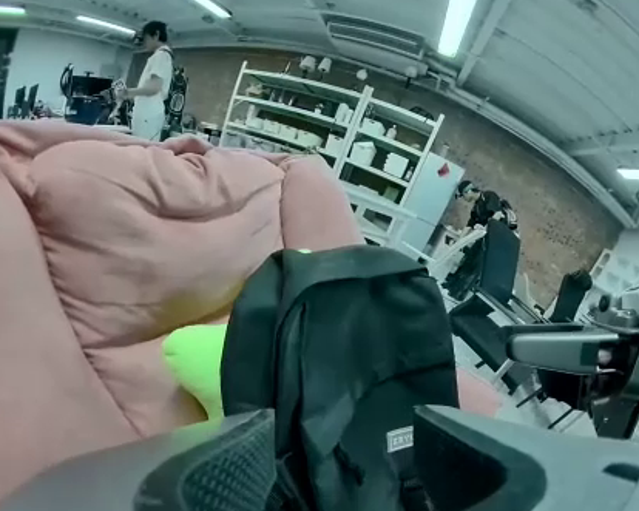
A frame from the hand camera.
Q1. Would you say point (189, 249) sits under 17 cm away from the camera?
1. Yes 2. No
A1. 2. No

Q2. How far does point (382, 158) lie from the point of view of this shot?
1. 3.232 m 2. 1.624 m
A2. 1. 3.232 m

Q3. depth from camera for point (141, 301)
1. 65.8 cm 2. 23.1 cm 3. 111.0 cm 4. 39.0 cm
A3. 2. 23.1 cm

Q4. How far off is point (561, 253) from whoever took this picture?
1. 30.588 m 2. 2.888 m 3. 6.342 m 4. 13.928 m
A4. 2. 2.888 m

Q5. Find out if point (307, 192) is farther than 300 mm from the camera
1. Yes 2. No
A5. 1. Yes

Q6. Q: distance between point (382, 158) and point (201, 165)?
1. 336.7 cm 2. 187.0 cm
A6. 1. 336.7 cm

